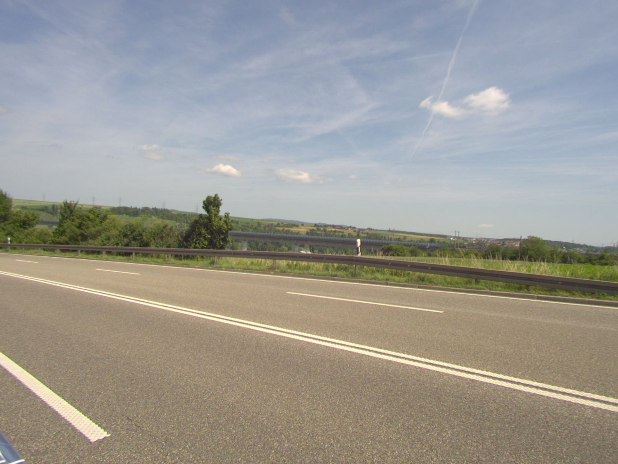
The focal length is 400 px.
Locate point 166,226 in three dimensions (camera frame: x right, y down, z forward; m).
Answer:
(-9.95, -0.41, 27.55)

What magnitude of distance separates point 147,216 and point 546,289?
26763mm

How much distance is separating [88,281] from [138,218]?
16371 mm

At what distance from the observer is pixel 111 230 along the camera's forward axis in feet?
108

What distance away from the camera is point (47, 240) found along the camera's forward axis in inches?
1609

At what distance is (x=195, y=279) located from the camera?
14310mm

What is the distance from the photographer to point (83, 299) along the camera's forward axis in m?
9.48

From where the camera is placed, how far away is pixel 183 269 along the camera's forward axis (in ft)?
62.6

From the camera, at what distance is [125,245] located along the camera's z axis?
94.8 ft

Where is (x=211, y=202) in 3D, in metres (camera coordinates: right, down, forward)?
(-5.81, -1.74, 23.54)

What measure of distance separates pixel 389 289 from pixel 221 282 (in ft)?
18.3

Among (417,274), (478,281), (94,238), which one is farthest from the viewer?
(94,238)

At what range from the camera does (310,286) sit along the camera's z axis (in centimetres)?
1227

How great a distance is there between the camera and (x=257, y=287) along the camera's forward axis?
11766 mm

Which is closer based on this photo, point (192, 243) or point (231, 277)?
point (231, 277)

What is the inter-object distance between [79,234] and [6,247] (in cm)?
1154

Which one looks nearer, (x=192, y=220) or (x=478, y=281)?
(x=478, y=281)

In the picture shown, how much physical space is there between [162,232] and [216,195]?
6685mm

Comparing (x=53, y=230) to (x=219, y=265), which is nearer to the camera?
(x=219, y=265)

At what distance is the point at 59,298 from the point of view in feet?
31.9

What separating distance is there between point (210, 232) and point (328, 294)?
557 inches

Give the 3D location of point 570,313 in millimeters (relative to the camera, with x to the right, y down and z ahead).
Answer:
(5128, 1545, 7935)

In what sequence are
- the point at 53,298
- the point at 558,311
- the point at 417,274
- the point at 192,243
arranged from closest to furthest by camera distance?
the point at 558,311 < the point at 53,298 < the point at 417,274 < the point at 192,243
